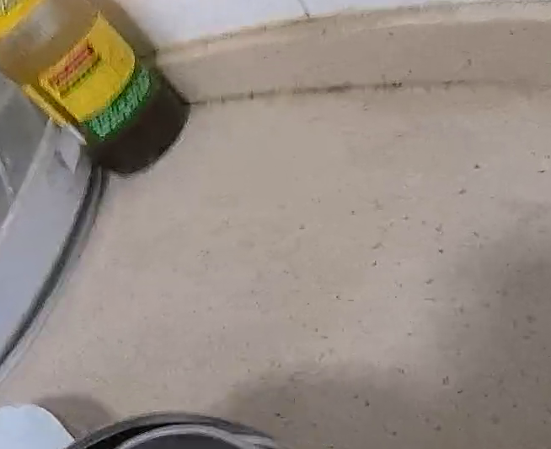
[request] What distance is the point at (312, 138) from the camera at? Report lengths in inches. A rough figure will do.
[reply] 14 in
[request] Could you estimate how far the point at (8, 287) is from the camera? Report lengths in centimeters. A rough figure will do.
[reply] 36 cm
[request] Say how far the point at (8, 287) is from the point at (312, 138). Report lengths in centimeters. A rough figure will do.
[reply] 20 cm
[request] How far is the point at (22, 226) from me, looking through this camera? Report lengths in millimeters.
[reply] 367 mm
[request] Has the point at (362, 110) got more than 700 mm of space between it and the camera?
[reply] Nope
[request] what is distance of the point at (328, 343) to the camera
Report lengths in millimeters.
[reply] 259 mm
